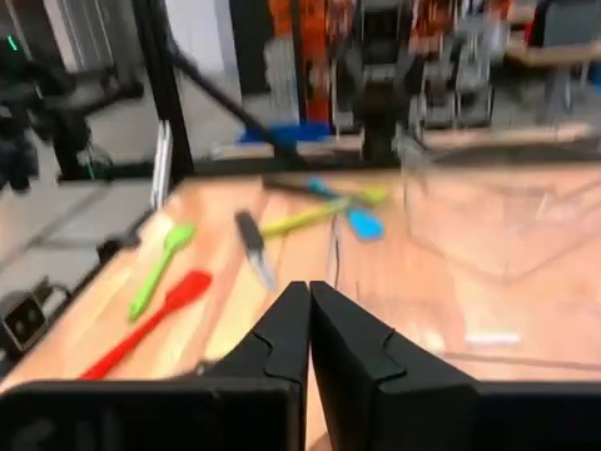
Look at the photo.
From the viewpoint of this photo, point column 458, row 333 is 37.6 cm away.
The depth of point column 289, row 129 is 242.0 cm.
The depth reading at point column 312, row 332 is 8.7 cm.
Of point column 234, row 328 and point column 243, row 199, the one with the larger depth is point column 243, row 199.
